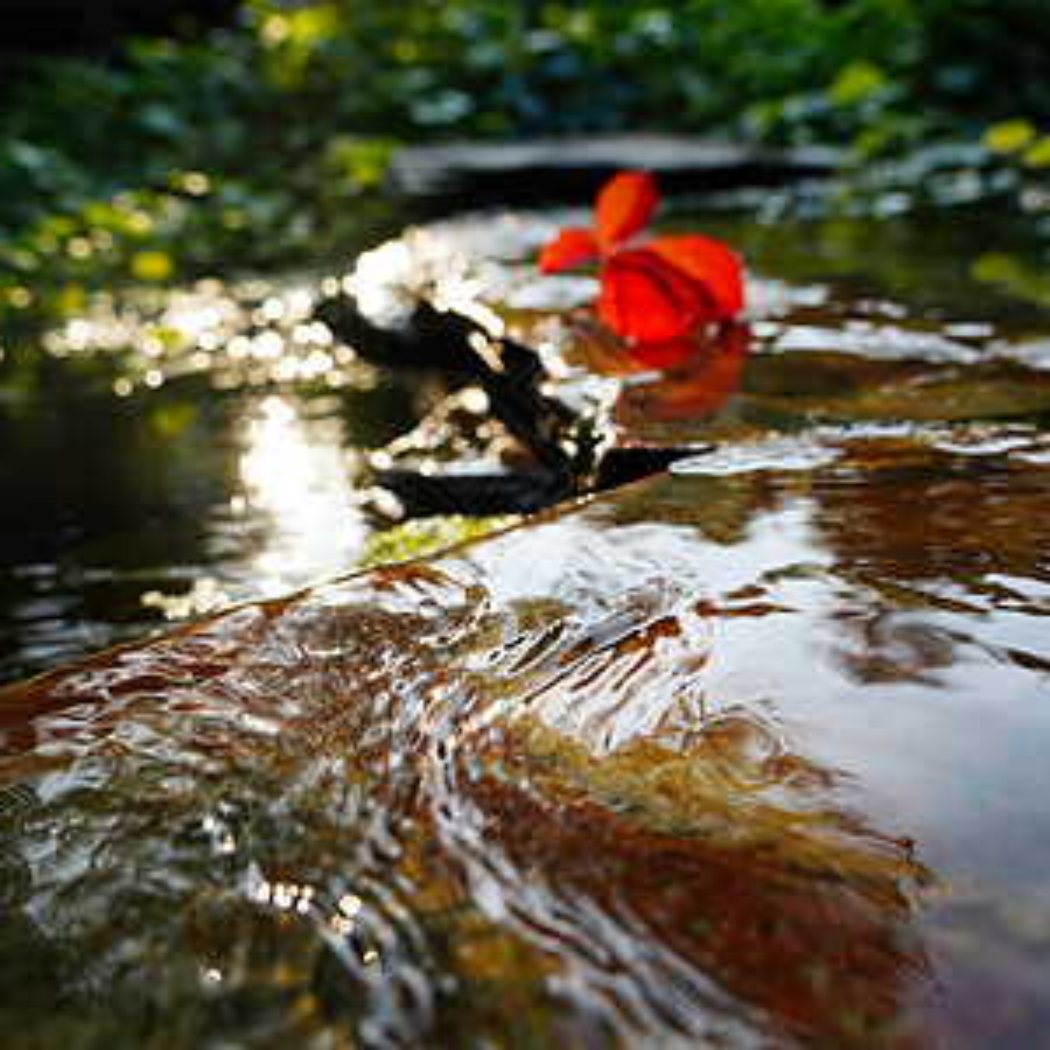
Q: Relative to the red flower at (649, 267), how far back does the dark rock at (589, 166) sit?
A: The dark rock at (589, 166) is farther from the camera than the red flower at (649, 267) by 0.609 metres.
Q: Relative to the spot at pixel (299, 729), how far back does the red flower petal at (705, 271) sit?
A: The red flower petal at (705, 271) is farther from the camera than the spot at pixel (299, 729) by 0.184 metres.
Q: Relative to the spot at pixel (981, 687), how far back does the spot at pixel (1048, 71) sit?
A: The spot at pixel (1048, 71) is farther from the camera than the spot at pixel (981, 687) by 0.958 metres.
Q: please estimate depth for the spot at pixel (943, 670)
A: The distance from the camera to the spot at pixel (943, 670) is 0.199 metres.
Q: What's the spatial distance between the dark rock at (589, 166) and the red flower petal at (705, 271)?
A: A straight line from the dark rock at (589, 166) to the red flower petal at (705, 271) would be 0.647 metres long.
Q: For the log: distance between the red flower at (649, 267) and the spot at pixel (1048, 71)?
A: A straight line from the red flower at (649, 267) to the spot at pixel (1048, 71) would be 0.964 metres long.
